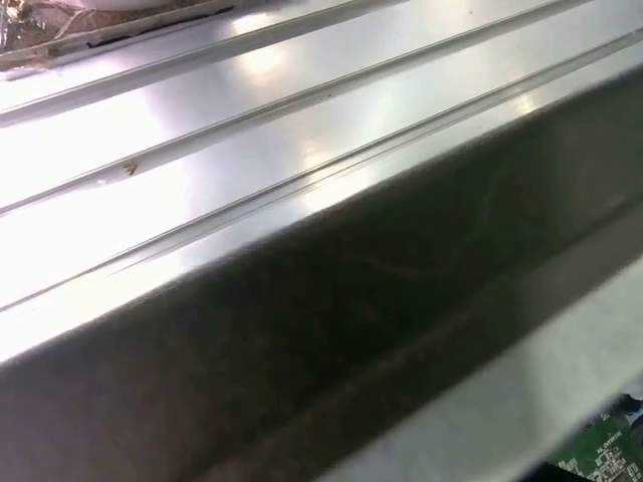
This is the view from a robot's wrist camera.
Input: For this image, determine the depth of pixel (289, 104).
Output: roughly 213 mm
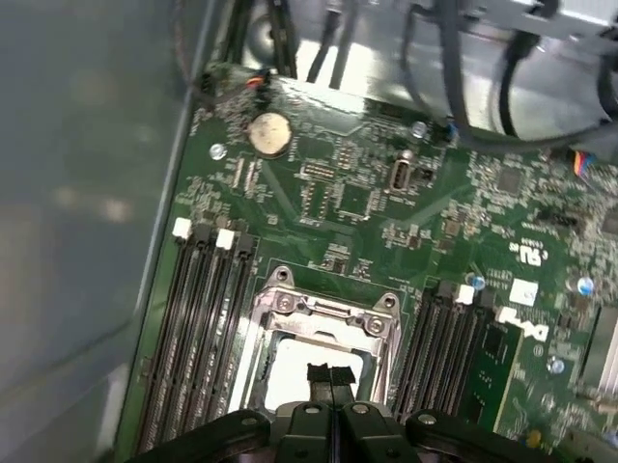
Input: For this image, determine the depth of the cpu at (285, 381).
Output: roughly 189 mm
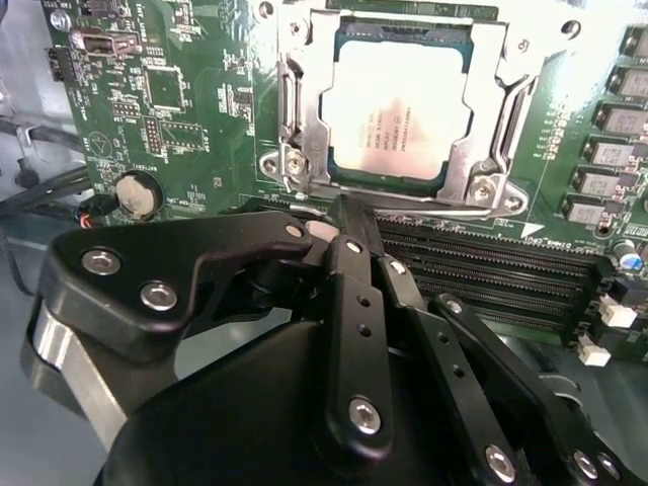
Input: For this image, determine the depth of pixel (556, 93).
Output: roughly 125 mm
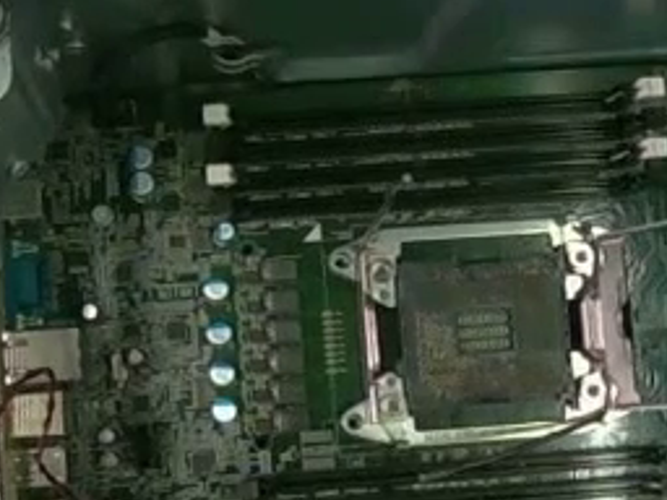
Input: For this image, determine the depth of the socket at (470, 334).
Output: roughly 364 mm
